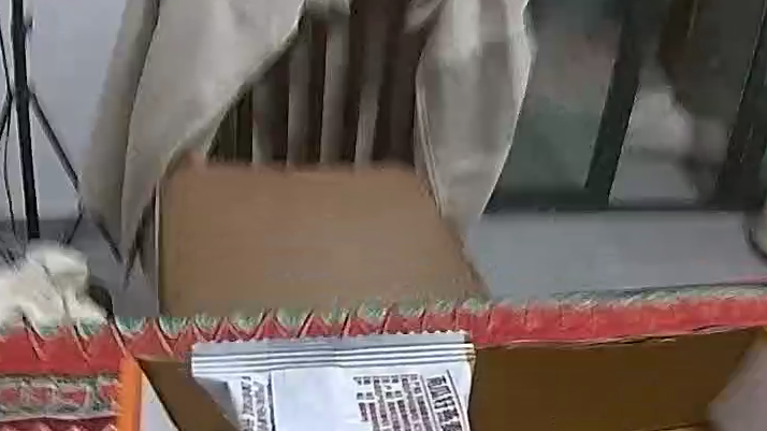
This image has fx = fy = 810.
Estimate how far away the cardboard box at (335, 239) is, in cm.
101.1
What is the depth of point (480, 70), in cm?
108.7
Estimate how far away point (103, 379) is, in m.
0.401
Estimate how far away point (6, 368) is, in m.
0.399
